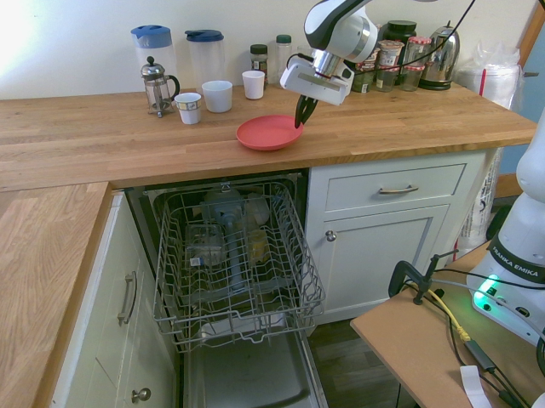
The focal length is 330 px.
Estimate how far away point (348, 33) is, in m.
0.735
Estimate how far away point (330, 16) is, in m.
0.694
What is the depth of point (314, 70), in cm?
88.5
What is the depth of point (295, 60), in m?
0.867
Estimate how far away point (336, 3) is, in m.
0.681
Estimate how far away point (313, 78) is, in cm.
90.1
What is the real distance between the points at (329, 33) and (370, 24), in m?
0.111
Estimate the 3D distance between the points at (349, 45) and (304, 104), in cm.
22.3
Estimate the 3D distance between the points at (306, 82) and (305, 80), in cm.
0.6
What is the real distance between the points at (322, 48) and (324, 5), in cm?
8.7
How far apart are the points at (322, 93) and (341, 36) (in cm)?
20.8
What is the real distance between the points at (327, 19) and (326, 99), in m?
0.265
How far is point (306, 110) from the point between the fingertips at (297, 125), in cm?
5.1
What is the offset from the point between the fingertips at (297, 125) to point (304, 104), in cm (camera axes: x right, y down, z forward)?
1.6, -4.7, -4.7
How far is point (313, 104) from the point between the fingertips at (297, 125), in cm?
7.6
